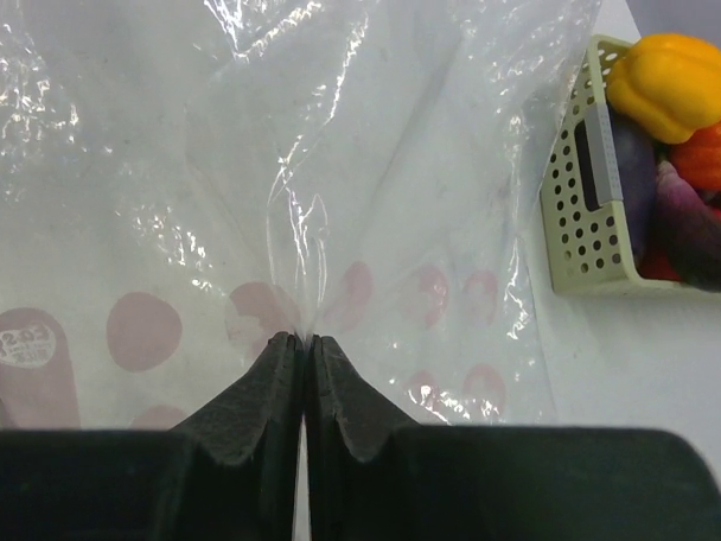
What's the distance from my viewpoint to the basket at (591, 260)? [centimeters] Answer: 40.7 cm.
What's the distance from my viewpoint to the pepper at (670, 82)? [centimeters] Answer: 39.1 cm.
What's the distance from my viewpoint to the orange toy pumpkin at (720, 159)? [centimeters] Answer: 42.6 cm.
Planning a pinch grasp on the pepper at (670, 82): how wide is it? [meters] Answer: 0.087 m.
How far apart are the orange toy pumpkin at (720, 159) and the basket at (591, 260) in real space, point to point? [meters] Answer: 0.149 m.
